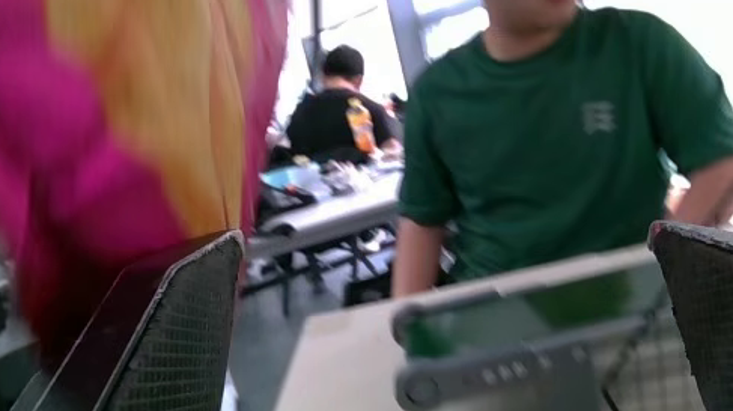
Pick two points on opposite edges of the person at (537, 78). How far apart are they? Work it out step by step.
Physical size ≈ 43.0 cm
Endpoints: (417, 78), (721, 78)
Size in pixels = 721 − 417 = 304 px
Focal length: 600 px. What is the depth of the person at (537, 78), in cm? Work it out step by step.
Depth = focal length × physical size / size in pixels = 600 × 43.0 / 304 = 84.9 cm
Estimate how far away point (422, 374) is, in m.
0.410
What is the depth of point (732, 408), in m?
0.082
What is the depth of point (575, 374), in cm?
42.3
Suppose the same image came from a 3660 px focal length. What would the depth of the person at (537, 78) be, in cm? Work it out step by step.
Depth = focal length × physical size / size in pixels = 3660 × 43.0 / 304 = 517.7 cm
